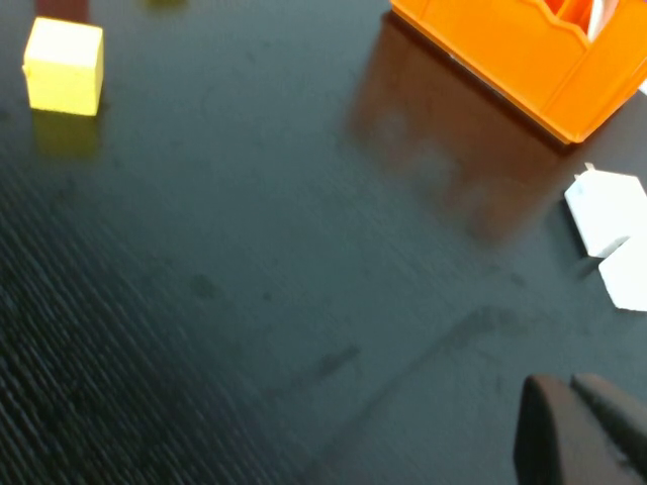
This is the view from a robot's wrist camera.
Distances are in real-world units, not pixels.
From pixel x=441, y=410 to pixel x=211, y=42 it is 0.284 metres.
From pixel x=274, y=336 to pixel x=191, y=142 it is 0.133 metres.
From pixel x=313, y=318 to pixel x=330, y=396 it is 0.042 metres.
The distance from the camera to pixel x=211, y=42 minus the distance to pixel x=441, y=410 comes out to 0.115 metres.
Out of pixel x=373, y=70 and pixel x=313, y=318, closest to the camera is pixel x=313, y=318.
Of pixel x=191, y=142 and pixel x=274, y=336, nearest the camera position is pixel x=274, y=336.
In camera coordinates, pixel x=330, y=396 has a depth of 0.293 metres.
